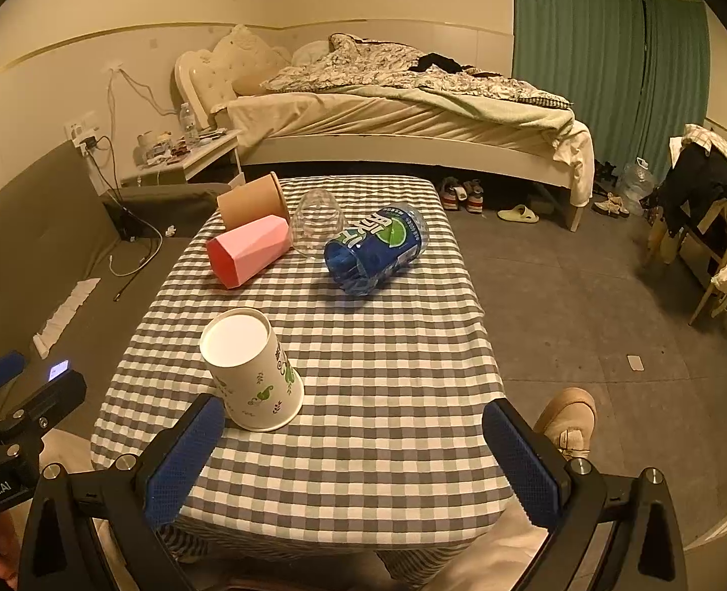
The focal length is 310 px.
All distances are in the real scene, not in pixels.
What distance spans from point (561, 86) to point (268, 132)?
2686 mm

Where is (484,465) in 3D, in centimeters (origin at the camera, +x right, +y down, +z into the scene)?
(9.3, 12.7, 19.7)

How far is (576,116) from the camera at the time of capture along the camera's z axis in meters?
2.111

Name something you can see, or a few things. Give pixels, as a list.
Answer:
- tan shoe (566, 418)

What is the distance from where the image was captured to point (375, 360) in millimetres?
273

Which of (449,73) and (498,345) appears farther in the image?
(449,73)

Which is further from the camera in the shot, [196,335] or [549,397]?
[549,397]

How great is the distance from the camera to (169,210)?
80.2 cm

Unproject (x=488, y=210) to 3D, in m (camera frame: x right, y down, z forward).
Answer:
(0.678, -0.463, 1.538)

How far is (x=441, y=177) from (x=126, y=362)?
1691 mm

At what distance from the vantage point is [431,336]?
292 millimetres

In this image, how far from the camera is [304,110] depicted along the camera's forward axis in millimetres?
1257

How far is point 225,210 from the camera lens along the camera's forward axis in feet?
1.206

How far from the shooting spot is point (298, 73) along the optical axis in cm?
132.9

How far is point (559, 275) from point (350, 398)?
4.132 feet

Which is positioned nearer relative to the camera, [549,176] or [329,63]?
[549,176]

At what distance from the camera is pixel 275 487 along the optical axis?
188mm

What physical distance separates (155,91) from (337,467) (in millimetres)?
1663
